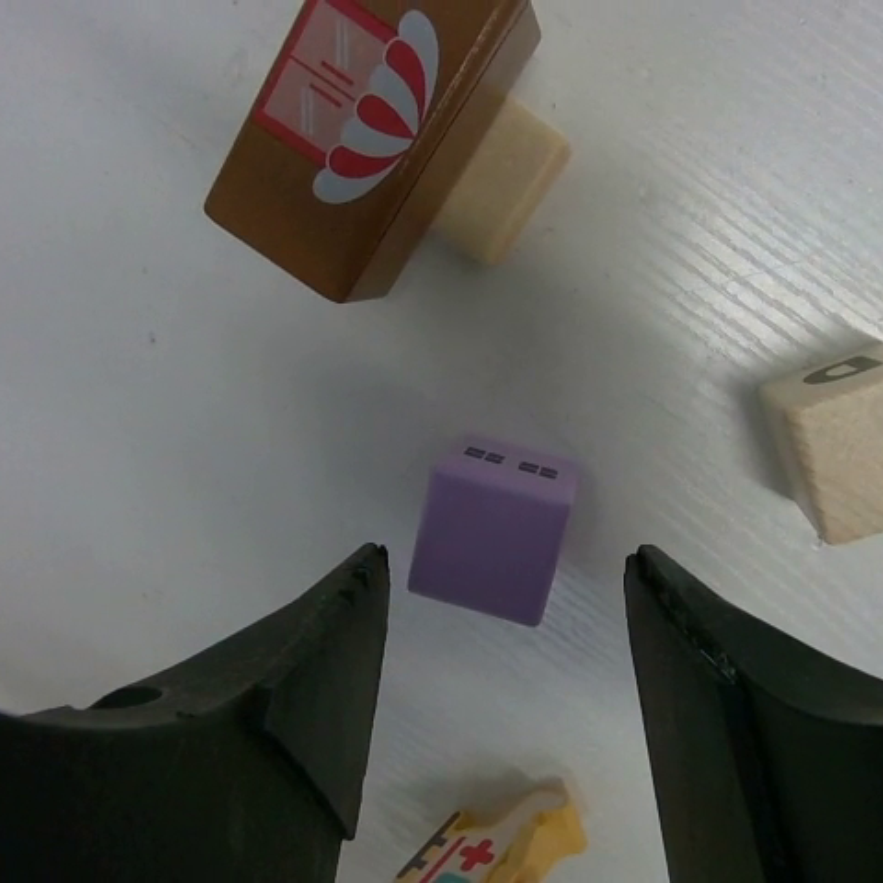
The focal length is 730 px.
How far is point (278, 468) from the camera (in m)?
0.180
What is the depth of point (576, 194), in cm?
15.6
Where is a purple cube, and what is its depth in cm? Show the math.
Position in the image: (499, 497)
Edges: (472, 607), (512, 448)
Apparent span = sqrt((512 - 472)^2 + (607 - 448)^2) = 164 px
Real span: about 3.6 cm
Depth = focal length * real span / apparent span = 730 * 3.6 / 164 = 16.0 cm
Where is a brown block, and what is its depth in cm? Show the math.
Position in the image: (381, 96)
Edges: (276, 63), (462, 169)
Apparent span = sqrt((462 - 276)^2 + (169 - 63)^2) = 214 px
Real span: about 3.7 cm
Depth = focal length * real span / apparent span = 730 * 3.7 / 214 = 12.6 cm
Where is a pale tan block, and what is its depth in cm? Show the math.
Position in the image: (519, 157)
Edges: (459, 249), (543, 121)
Apparent span = sqrt((543 - 459)^2 + (249 - 121)^2) = 153 px
Real span: about 3.0 cm
Depth = focal length * real span / apparent span = 730 * 3.0 / 153 = 14.3 cm
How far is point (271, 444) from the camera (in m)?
0.179
